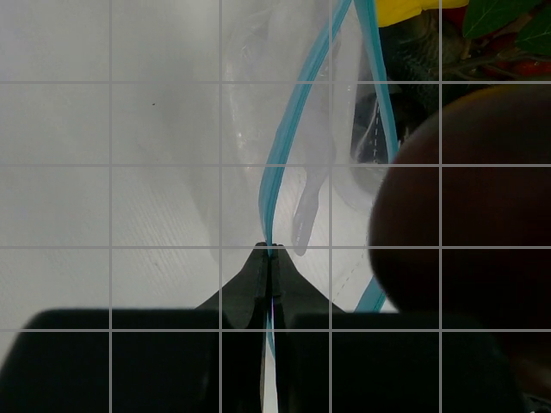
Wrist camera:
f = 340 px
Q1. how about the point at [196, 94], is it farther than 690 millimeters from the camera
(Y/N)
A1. N.

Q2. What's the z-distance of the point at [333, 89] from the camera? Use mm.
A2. 288 millimeters.

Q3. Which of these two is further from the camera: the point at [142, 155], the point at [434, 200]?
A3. The point at [142, 155].

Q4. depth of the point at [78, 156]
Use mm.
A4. 285 millimeters.

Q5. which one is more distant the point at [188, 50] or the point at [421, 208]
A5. The point at [188, 50].

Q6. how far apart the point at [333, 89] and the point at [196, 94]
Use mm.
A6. 117 millimeters.

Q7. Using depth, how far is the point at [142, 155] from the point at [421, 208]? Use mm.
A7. 257 millimeters.

